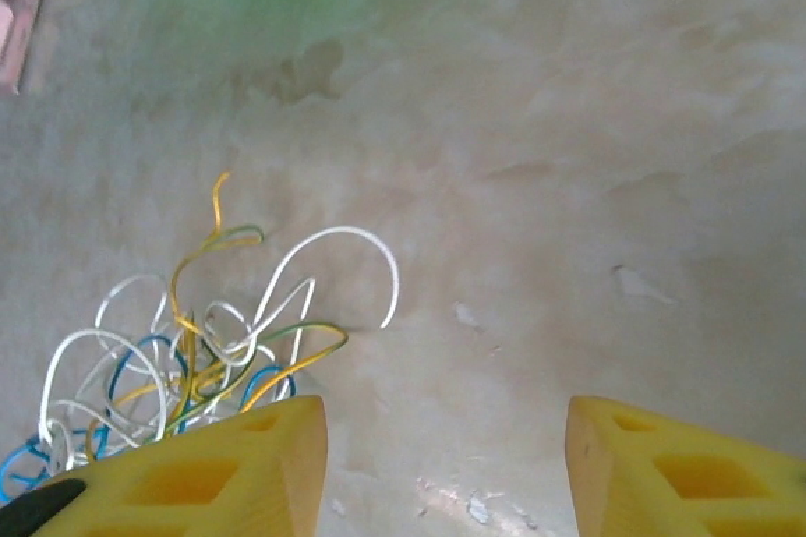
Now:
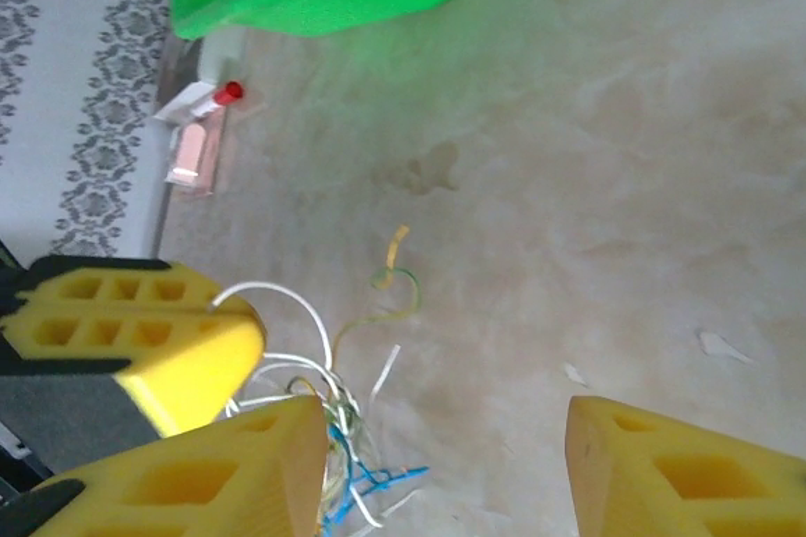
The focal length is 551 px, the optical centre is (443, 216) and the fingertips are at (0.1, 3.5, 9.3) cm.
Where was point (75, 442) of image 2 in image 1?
out of view
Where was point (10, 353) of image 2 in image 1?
out of view
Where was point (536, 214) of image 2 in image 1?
[434, 129]
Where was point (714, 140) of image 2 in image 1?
[651, 52]
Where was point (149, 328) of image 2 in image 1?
out of view
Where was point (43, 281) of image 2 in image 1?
out of view
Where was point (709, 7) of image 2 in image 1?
out of view
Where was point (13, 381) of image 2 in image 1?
out of view
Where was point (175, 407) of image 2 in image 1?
out of view
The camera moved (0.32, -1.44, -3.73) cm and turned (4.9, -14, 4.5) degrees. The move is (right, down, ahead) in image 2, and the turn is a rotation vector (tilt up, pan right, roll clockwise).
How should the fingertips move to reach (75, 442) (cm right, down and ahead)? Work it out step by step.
In image 1: out of view, so can't triangulate
Depth by eye ≈ 14.3 cm
Right of the camera ≈ -9.7 cm
Down from the camera ≈ 6.0 cm
Offset = (right, down, depth) - fingertips = (-9.7, 6.0, 14.3) - (0.1, 3.5, 9.3) = (-9.8, 2.5, 5.0) cm
Between the fingers? no
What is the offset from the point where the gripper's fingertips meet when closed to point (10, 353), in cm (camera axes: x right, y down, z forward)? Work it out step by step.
In image 1: out of view, so can't triangulate
Depth by eye ≈ 13.6 cm
Right of the camera ≈ -10.9 cm
Down from the camera ≈ 3.4 cm
Offset = (right, down, depth) - fingertips = (-10.9, 3.4, 13.6) - (0.1, 3.5, 9.3) = (-11.0, -0.1, 4.3) cm
Between the fingers? no
